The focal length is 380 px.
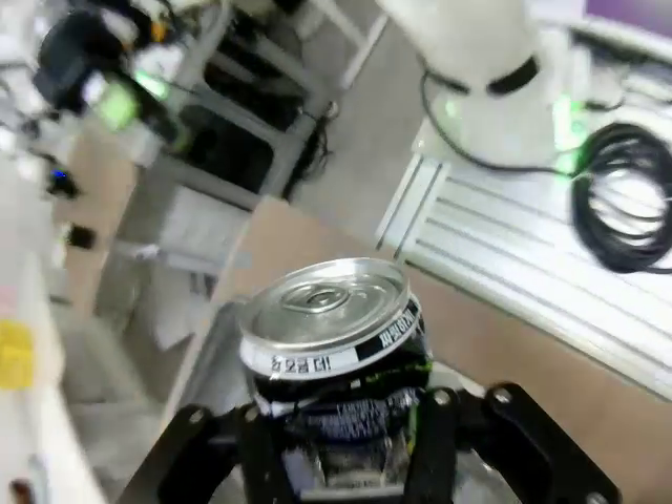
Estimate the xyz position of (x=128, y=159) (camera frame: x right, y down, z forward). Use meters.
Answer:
(-0.702, -0.334, 1.131)

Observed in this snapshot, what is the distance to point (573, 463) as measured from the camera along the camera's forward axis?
0.223ft

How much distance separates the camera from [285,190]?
161.5 centimetres

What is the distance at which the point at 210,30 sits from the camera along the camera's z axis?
1003mm

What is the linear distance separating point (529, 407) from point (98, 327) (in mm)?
2603

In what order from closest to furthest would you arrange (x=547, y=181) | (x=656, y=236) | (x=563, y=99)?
(x=656, y=236) → (x=563, y=99) → (x=547, y=181)

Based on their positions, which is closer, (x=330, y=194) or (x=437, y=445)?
(x=437, y=445)

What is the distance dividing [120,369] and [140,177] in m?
1.377

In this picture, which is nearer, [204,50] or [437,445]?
[437,445]

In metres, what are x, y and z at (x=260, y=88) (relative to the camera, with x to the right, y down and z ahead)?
(-0.343, -0.771, 1.602)

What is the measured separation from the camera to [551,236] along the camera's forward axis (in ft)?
1.238

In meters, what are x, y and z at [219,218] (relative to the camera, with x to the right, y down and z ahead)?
(-0.468, -0.156, 1.484)

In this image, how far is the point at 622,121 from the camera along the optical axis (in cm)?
32.0

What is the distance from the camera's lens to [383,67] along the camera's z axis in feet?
4.808

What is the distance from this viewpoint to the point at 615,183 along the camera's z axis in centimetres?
32.6

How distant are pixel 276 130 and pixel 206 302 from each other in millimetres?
857

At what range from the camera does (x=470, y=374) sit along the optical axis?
27.5 centimetres

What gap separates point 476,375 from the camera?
0.273 m

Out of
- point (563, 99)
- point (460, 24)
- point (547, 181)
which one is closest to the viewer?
point (460, 24)

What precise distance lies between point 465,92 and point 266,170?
4.181 feet

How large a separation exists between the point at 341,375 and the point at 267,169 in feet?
4.842

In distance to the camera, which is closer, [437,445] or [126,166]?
[437,445]

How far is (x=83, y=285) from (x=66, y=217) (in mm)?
569
